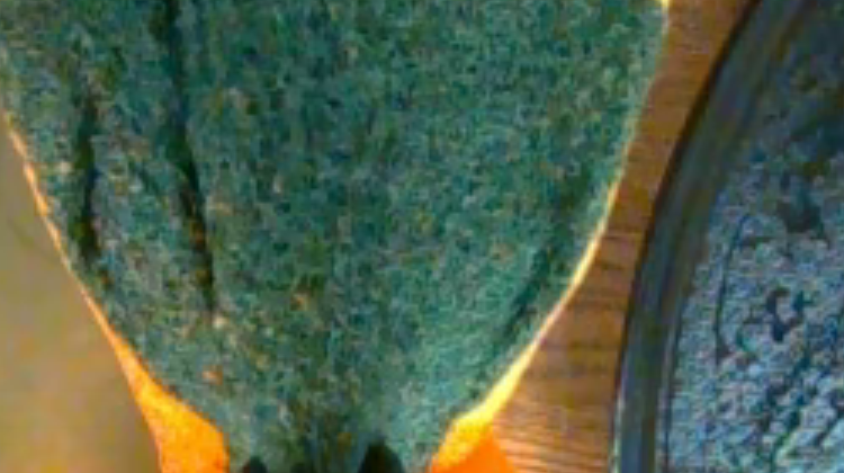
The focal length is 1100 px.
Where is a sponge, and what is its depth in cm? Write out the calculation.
Position in the image: (325, 89)
Edge pixels: (83, 285), (640, 110)
Apparent size = sqrt((640 - 83)^2 + (285 - 110)^2) = 584 px
True size: about 5.1 cm
Distance from the camera = focal length * true size / apparent size = 1100 * 5.1 / 584 = 9.6 cm
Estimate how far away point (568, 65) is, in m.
0.093
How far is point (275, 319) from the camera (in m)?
0.088
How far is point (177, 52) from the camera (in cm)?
9.1
